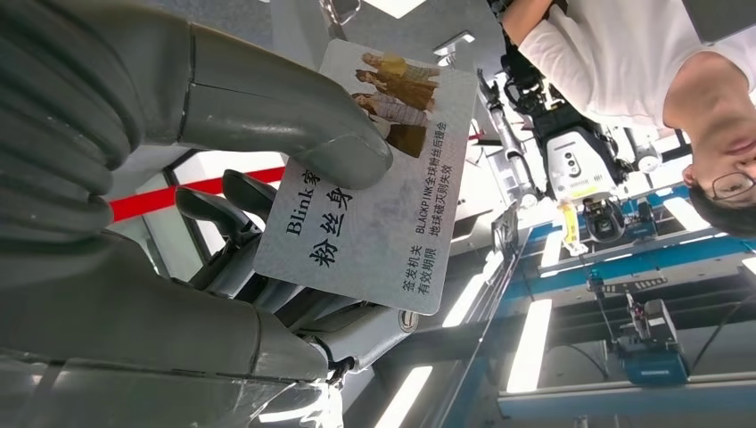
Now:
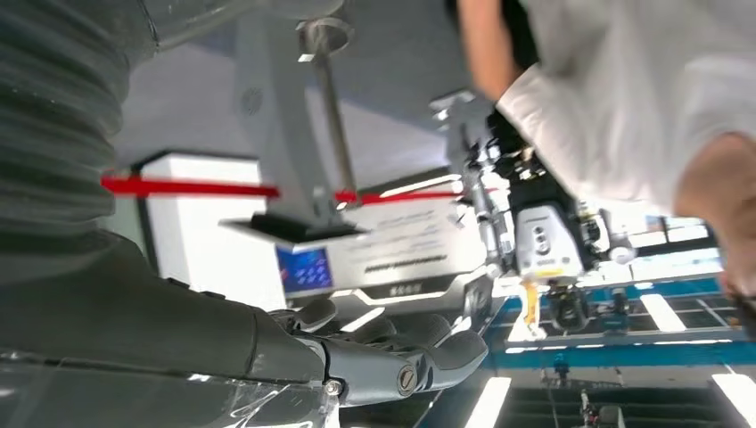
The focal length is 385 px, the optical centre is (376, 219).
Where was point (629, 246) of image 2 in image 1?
[655, 154]
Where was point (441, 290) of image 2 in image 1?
[466, 232]
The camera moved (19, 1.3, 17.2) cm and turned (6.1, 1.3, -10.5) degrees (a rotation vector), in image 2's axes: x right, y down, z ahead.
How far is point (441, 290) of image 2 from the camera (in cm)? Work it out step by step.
Same point in image 1: (466, 232)
Lens distortion: small
Without the rotation = (466, 232) rotated by (-6.1, -1.3, 10.5) degrees = (450, 289)
Shift in x = 450 − 441 = 9 px, too small to triangulate
Estimated depth ≈ 724.0 cm
